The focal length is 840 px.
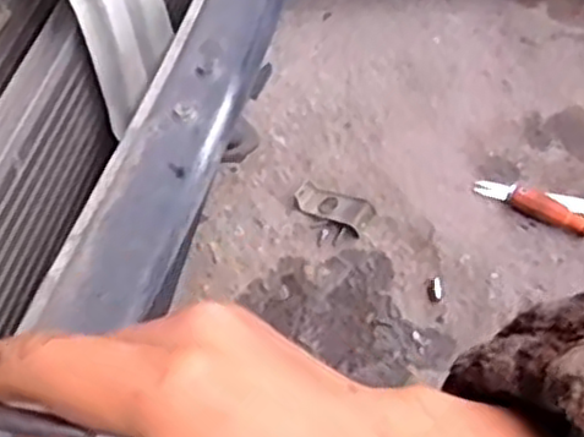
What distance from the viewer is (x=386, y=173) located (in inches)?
45.39

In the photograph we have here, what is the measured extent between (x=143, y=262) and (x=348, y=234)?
69.6 centimetres

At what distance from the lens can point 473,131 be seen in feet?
3.965

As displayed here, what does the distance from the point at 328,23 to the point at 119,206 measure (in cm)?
98.2

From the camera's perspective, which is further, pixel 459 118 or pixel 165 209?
pixel 459 118

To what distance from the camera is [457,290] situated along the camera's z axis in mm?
1049

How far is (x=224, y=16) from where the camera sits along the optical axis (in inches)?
21.07

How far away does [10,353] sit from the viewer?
24.5cm

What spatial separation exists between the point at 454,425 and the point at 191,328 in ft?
0.325

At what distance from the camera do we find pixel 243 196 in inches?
45.11

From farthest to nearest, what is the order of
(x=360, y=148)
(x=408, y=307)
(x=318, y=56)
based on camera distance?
1. (x=318, y=56)
2. (x=360, y=148)
3. (x=408, y=307)

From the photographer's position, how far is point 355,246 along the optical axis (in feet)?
3.595

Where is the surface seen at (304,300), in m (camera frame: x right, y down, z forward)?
(0.016, 0.102, 1.045)

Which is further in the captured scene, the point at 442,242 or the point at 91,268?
the point at 442,242

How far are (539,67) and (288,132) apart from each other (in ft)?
1.338

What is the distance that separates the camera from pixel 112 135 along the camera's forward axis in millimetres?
473

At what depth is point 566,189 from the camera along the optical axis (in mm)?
1148

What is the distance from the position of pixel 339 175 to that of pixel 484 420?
2.870ft

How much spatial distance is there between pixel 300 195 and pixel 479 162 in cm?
25.7

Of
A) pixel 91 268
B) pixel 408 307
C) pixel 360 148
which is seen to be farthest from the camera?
pixel 360 148

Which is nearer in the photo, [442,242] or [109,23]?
[109,23]

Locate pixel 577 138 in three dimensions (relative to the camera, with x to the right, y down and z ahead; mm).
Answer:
(409, -114, 1178)

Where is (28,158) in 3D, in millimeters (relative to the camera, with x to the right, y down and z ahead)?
(-123, -28, 400)
